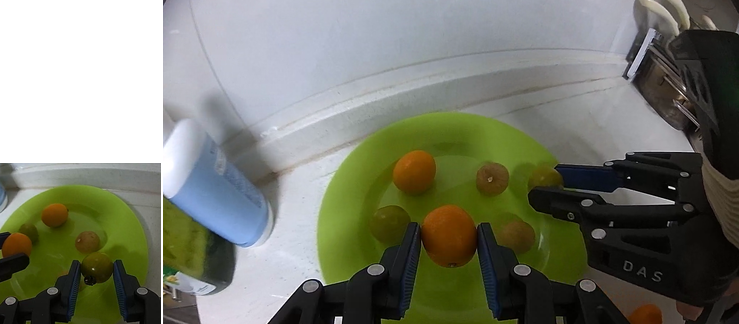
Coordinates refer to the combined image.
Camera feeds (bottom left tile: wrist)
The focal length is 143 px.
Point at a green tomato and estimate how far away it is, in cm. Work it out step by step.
Position in the image: (97, 267)
Edges: (92, 253), (101, 283)
Apparent size = √((101 − 92)² + (283 − 253)²) = 31 px
Physical size ≈ 2.6 cm
Distance = focal length × physical size ÷ apparent size = 143 × 2.6 ÷ 31 = 12.0 cm
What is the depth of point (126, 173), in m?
0.199
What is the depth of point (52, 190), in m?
0.223
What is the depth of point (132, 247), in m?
0.154
